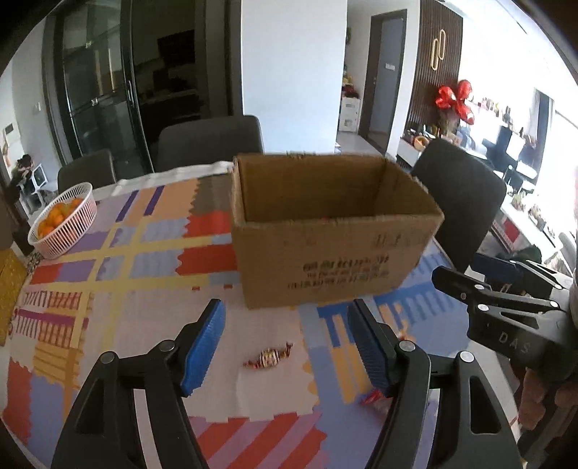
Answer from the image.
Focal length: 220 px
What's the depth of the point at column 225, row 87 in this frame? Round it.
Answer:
1.09 m
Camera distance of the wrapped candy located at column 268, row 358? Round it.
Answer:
0.23 m
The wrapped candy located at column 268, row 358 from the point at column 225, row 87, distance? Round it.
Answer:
1.46 m
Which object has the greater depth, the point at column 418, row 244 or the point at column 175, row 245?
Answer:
The point at column 175, row 245
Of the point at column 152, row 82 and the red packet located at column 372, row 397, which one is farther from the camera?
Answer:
The point at column 152, row 82
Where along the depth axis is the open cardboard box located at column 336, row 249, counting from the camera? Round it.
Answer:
0.21 m
